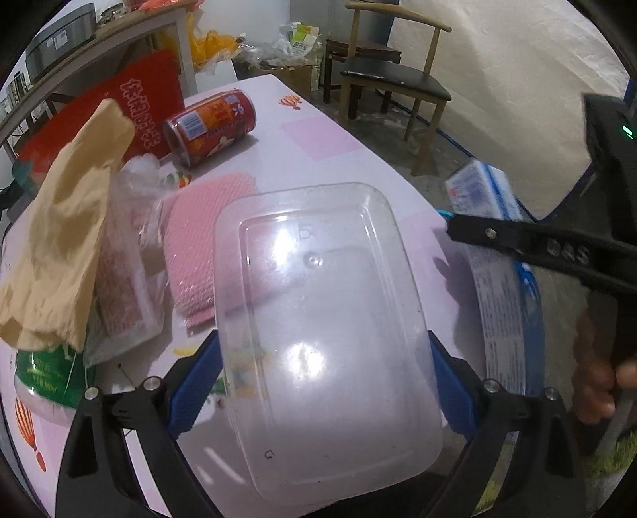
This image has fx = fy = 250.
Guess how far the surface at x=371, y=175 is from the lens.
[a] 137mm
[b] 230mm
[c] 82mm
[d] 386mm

b

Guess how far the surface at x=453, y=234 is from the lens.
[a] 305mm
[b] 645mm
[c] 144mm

c

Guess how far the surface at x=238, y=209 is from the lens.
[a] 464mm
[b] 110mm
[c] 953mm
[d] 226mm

b

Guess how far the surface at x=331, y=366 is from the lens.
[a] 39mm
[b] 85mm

b

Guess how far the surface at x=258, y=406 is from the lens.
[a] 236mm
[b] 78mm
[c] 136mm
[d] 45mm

b

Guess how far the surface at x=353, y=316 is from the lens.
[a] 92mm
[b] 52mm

a

